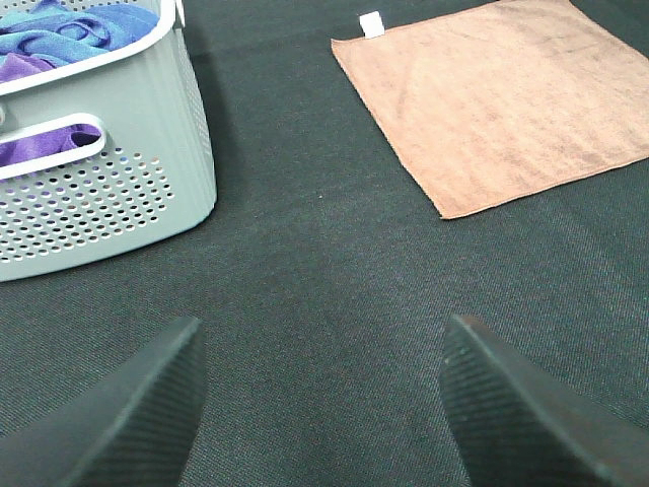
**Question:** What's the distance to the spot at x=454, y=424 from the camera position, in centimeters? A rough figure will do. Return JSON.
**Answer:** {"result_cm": 11}

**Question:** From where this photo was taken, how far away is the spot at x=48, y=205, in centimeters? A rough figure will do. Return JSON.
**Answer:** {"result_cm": 39}

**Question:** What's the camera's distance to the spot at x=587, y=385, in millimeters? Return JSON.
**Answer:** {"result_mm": 357}

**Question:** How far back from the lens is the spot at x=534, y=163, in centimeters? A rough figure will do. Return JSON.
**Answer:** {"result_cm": 50}

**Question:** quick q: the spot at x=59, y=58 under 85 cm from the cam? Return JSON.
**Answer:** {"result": true}

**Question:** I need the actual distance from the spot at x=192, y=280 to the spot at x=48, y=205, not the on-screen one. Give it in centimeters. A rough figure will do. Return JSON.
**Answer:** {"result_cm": 13}

